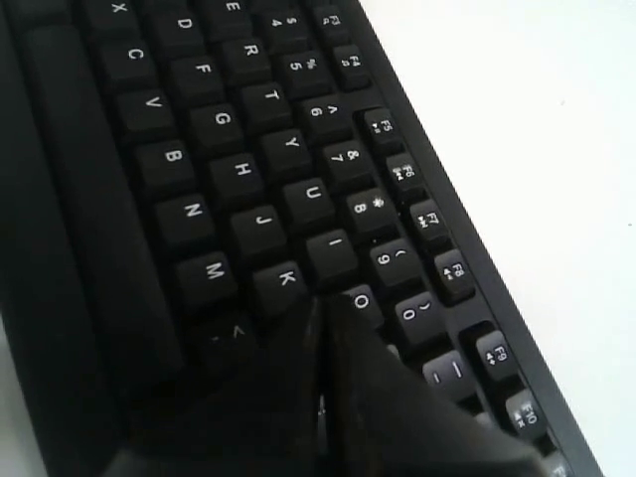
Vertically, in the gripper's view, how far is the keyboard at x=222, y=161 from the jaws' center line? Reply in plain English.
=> 3.6 cm up relative to the gripper axis.
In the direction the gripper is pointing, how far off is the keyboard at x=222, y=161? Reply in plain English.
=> Estimated 5.1 cm.
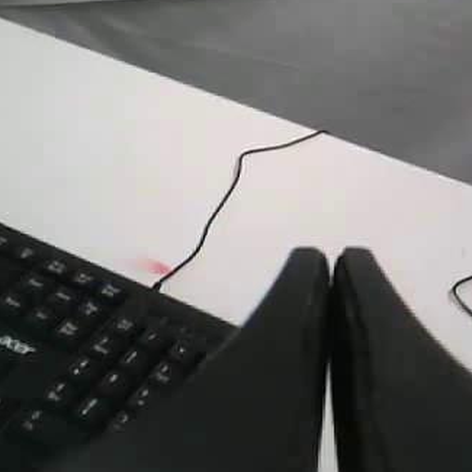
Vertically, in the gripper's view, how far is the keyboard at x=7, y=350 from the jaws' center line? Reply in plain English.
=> 16.9 cm down relative to the gripper axis.
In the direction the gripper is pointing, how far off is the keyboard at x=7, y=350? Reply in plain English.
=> Estimated 22.3 cm.
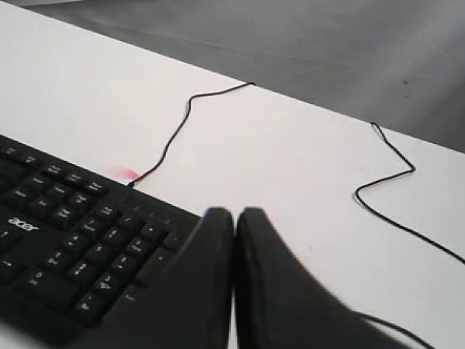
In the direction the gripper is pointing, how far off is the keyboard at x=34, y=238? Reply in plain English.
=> Estimated 20.7 cm.
